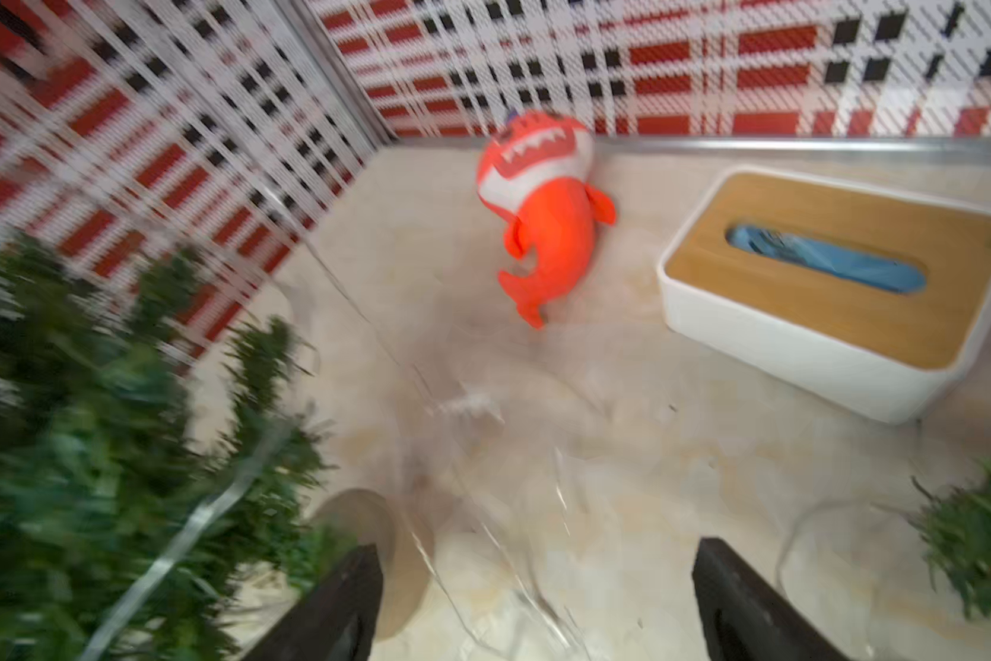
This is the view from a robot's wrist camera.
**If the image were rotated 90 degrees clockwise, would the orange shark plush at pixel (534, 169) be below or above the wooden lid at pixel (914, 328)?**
above

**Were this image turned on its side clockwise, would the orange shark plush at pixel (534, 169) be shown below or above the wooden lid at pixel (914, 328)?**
above

